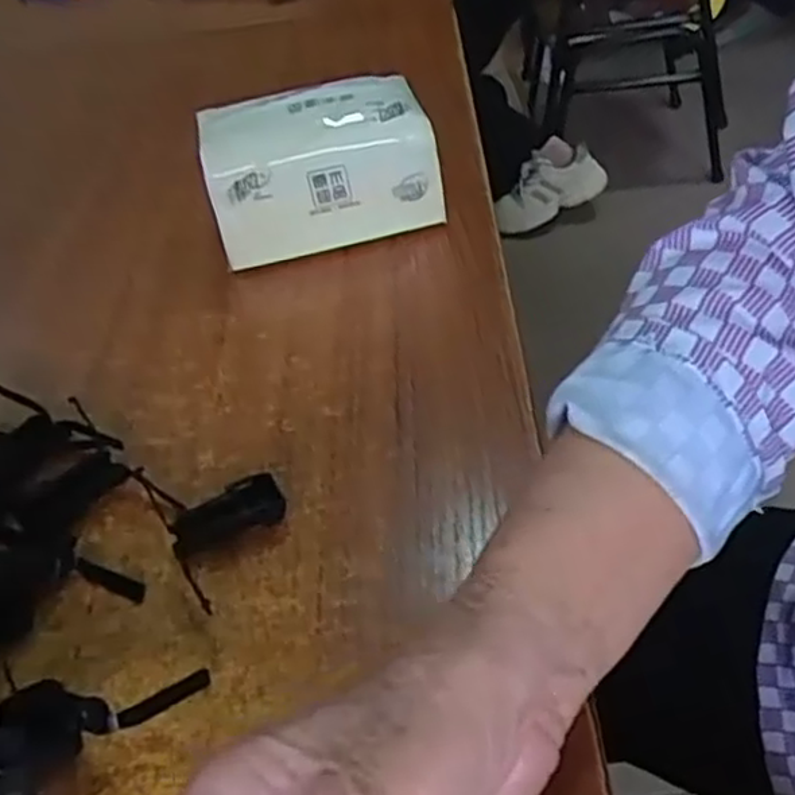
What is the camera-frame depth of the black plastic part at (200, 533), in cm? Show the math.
Edge pixels: (149, 501), (286, 501)
True size across the line of sight ≈ 5.8 cm
Size in pixels = 286 − 149 = 137 px
Focal length ≈ 850 px
Distance = focal length × true size / size in pixels = 850 × 5.8 / 137 = 36.0 cm
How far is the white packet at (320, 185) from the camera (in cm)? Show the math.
Edge pixels: (207, 193), (436, 142)
True size across the line of sight ≈ 14.5 cm
Size in pixels = √((436 − 207)² + (193 − 142)²) = 235 px
Distance = focal length × true size / size in pixels = 850 × 14.5 / 235 = 52.4 cm
